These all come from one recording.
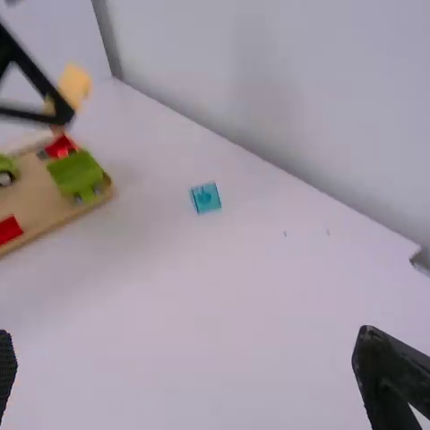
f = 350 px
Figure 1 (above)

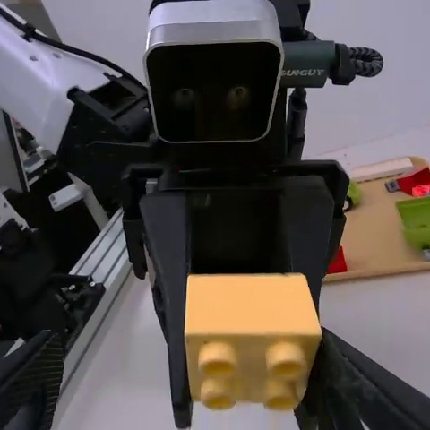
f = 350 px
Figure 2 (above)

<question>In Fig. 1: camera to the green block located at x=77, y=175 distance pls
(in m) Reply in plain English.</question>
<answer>It's about 0.484 m away.</answer>
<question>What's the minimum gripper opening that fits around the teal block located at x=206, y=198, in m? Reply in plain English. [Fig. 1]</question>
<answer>It's about 0.035 m across.</answer>
